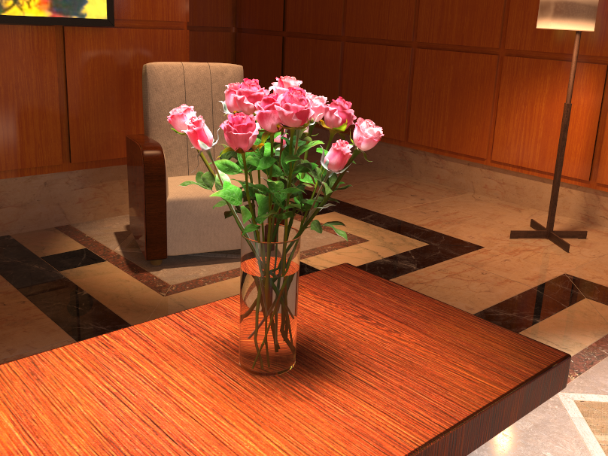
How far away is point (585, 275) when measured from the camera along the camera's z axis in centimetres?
349

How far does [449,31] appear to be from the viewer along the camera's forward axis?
492cm

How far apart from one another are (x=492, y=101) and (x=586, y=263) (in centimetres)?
158

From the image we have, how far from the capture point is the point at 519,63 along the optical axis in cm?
454

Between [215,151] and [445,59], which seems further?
[445,59]

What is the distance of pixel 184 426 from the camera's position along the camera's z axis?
1195 mm

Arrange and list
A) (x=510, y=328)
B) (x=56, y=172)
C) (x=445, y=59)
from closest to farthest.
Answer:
(x=510, y=328) < (x=56, y=172) < (x=445, y=59)

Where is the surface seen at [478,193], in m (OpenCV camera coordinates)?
(1.33, -0.26, 5.05)

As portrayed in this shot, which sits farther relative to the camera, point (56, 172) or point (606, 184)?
point (606, 184)

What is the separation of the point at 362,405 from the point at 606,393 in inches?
58.1

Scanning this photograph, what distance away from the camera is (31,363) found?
4.53 ft

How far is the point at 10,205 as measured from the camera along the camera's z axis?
369cm

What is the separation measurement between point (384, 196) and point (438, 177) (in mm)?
688

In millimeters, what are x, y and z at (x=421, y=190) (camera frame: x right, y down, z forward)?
(908, -293, 5100)

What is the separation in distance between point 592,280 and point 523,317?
714 millimetres

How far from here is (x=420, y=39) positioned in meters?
5.14

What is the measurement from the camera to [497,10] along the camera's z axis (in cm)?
460

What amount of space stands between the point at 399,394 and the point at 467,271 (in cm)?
226

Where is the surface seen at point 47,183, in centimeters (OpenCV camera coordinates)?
(-144, -25, 379)

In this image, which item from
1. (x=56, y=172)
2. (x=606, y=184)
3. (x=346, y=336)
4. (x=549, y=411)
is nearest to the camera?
(x=346, y=336)

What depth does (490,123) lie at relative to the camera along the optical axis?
15.8 ft

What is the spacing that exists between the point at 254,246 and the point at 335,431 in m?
0.37
